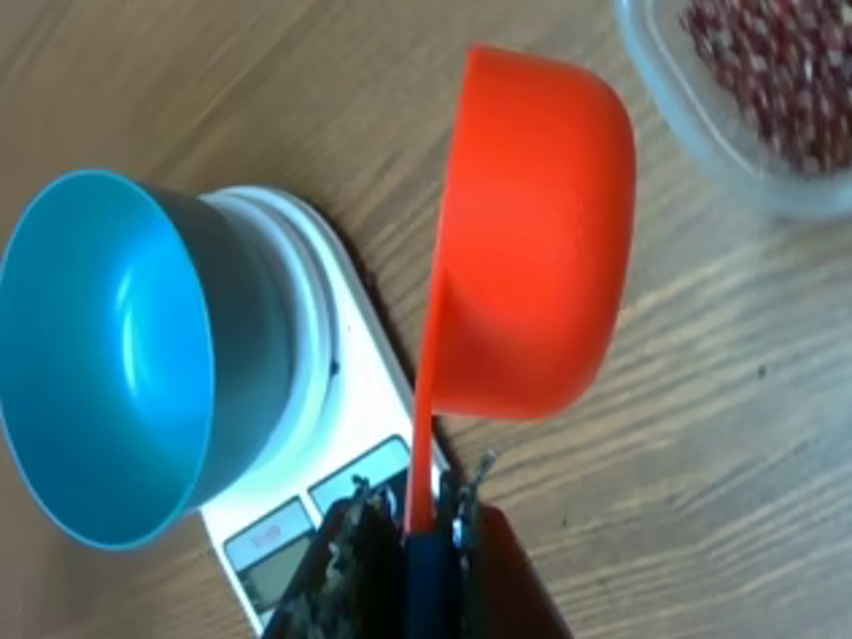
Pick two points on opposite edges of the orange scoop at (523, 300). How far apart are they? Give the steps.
Real size ≈ 2.7 cm
Edge pixels: (429, 286), (615, 314)
Size in pixels = √((615 - 429)² + (314 - 286)²) = 188 px
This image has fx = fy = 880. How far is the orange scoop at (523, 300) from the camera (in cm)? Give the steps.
Depth = focal length × real size / size in pixels = 880 × 2.7 / 188 = 12.6 cm
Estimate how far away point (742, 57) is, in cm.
28.5
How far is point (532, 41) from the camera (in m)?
0.377
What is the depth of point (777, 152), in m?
0.280
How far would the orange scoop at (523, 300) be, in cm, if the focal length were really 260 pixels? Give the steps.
Depth = focal length × real size / size in pixels = 260 × 2.7 / 188 = 3.7 cm
